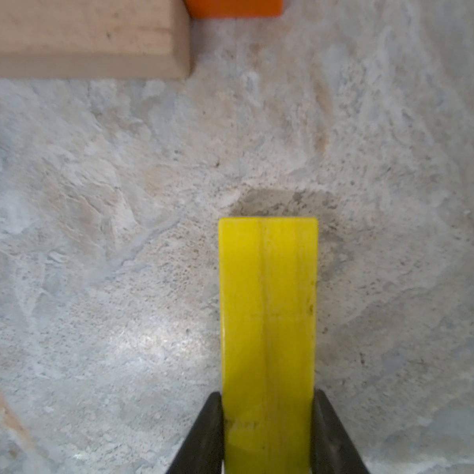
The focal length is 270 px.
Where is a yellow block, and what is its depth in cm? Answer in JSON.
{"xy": [280, 313], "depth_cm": 8.0}
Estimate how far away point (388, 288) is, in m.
0.10
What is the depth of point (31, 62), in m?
0.08
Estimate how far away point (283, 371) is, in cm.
8.2
